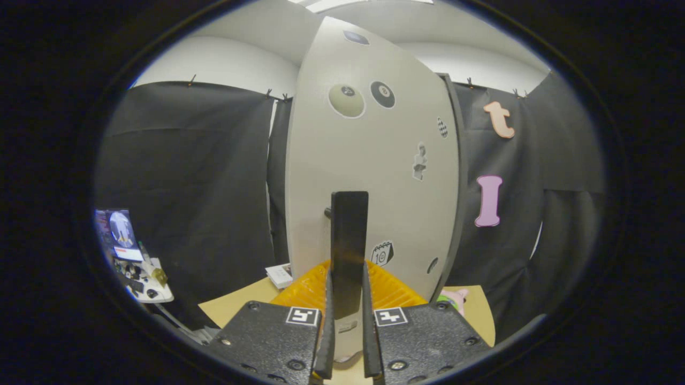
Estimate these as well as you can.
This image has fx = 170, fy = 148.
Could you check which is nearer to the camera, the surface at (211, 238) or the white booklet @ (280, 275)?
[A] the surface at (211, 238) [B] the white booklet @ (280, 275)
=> [B]
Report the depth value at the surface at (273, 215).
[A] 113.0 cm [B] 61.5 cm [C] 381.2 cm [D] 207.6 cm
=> [A]
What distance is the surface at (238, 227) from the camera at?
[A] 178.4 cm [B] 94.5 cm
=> [B]
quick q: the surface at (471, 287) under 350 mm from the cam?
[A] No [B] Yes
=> [A]
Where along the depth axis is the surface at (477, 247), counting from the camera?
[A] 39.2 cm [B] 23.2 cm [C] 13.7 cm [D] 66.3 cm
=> [D]
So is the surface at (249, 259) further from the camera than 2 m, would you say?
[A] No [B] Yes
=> [A]
